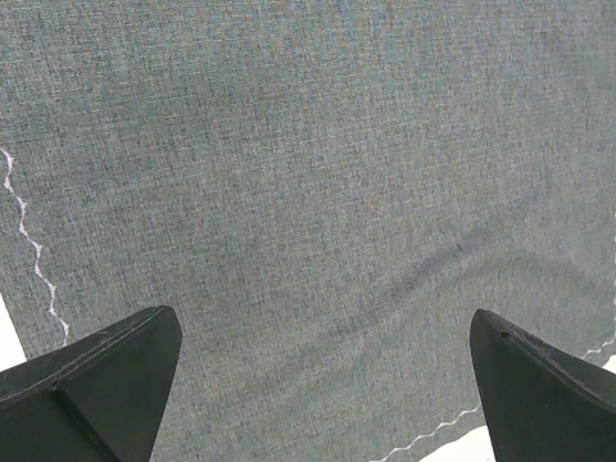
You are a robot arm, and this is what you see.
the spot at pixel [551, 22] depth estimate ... 36.9 cm
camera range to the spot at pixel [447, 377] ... 38.1 cm
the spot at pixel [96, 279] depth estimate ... 26.3 cm
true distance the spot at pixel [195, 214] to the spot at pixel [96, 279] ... 6.0 cm
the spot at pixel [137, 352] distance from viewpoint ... 12.3 cm
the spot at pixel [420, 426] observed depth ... 37.8 cm
